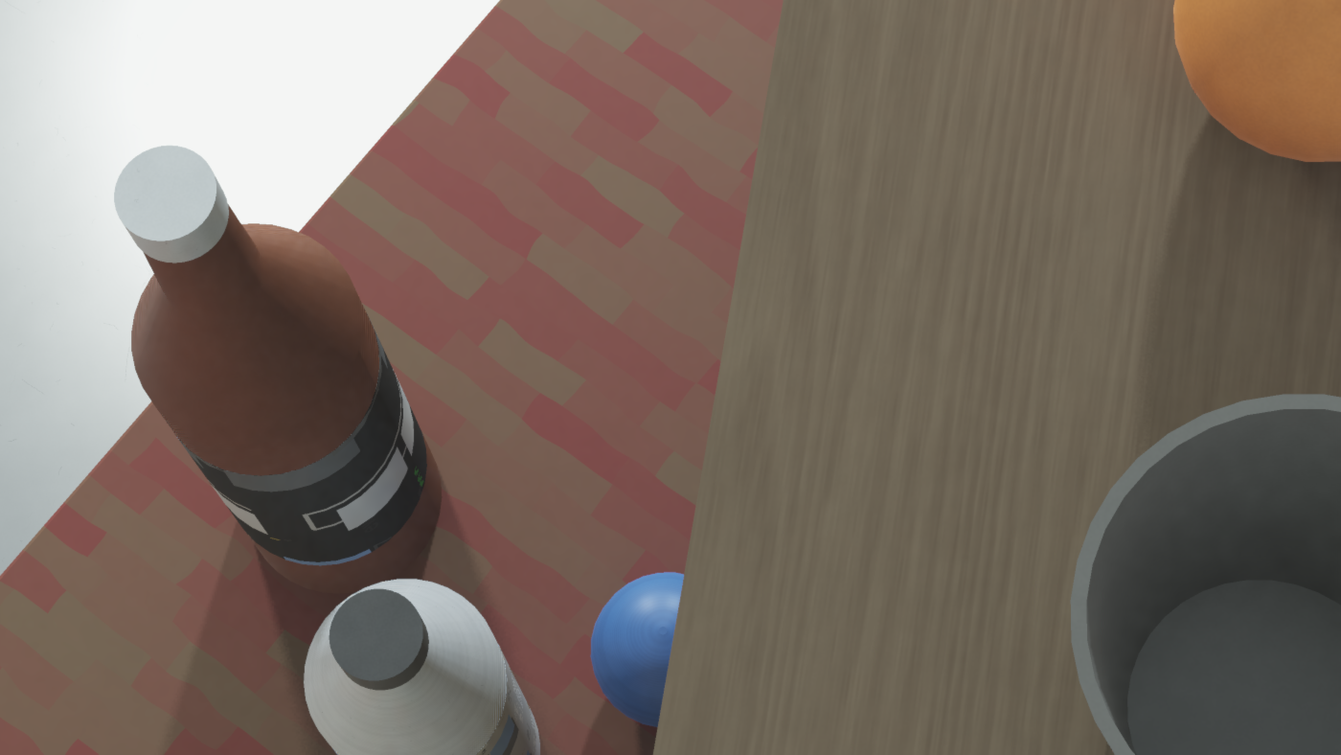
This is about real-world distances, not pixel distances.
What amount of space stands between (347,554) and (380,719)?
13.2 centimetres

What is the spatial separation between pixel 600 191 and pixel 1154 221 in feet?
1.70

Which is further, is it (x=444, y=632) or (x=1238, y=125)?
(x=444, y=632)

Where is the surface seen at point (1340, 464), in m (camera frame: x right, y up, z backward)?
(0.133, -0.017, -0.578)

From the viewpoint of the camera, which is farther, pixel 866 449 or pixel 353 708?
pixel 353 708

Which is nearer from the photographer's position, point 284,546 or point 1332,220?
point 1332,220

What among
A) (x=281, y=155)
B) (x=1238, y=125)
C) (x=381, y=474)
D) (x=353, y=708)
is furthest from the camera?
(x=281, y=155)

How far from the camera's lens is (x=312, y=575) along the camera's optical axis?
42.86 inches

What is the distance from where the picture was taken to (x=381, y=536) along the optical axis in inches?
41.98

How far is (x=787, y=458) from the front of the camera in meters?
0.65

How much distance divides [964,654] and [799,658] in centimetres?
3.6

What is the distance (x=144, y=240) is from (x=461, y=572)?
0.30 metres

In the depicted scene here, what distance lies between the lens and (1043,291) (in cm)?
65.7

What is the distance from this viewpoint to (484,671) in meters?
0.96

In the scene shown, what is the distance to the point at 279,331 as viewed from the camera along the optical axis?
0.91m

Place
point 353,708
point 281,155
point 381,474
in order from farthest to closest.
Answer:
point 281,155 > point 381,474 > point 353,708

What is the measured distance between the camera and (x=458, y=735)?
0.96m

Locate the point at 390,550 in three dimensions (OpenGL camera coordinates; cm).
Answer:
(-10.4, -6.4, -108.5)

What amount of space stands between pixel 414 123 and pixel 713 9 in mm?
130

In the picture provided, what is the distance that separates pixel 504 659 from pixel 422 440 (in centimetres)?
11.9

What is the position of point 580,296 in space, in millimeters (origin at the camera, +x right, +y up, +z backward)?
(-35, 32, -1145)

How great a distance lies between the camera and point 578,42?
46.54 inches

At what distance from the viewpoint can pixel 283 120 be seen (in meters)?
1.86
